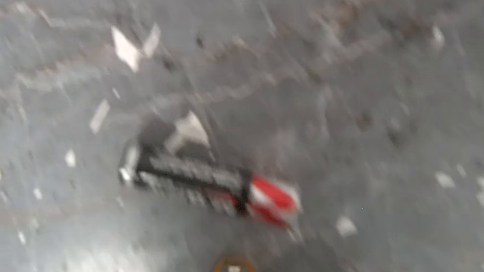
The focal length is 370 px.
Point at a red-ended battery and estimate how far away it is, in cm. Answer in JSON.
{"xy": [227, 190], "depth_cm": 8.9}
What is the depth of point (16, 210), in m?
0.10
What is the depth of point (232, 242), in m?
0.10
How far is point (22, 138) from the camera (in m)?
0.10
